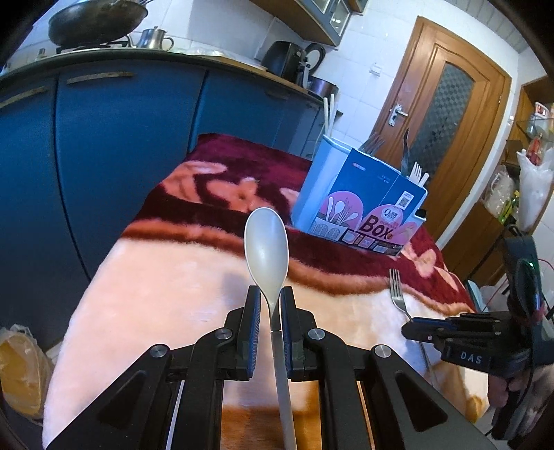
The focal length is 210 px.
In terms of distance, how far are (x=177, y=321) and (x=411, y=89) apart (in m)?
1.708

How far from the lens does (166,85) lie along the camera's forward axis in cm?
35.6

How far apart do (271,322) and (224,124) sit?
66.1 cm

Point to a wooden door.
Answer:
(447, 114)

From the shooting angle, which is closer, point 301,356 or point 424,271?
point 301,356

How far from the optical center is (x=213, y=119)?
21.83 inches

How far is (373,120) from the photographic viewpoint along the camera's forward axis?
1.249 metres

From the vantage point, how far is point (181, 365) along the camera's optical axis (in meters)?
0.062

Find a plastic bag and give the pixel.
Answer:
(21, 374)

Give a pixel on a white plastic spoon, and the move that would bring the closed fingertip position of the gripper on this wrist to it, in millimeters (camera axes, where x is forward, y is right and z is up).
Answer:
(266,244), offset (-7, -3, 30)

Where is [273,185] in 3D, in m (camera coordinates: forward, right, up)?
(0.332, 0.001, 0.081)

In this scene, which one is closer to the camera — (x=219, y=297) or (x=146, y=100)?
(x=219, y=297)

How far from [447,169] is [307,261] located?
156.6cm

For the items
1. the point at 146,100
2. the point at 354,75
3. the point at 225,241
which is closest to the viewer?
the point at 225,241

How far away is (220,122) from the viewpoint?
0.584 metres

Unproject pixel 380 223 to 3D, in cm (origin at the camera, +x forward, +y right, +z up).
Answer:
(24.8, 13.8, 1.7)

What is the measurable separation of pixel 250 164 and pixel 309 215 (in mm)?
176

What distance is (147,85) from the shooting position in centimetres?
31.8

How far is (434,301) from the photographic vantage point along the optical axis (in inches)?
9.31

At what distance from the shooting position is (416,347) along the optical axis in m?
0.165
